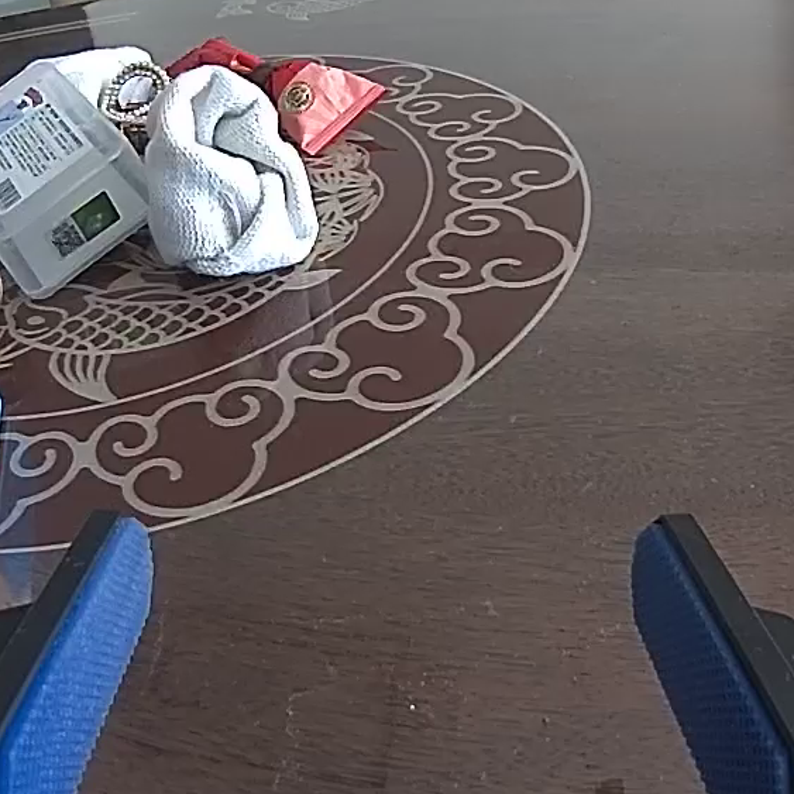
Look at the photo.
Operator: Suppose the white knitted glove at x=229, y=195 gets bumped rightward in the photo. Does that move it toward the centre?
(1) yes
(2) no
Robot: (1) yes
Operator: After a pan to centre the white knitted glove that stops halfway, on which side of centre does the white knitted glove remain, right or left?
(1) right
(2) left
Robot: (2) left
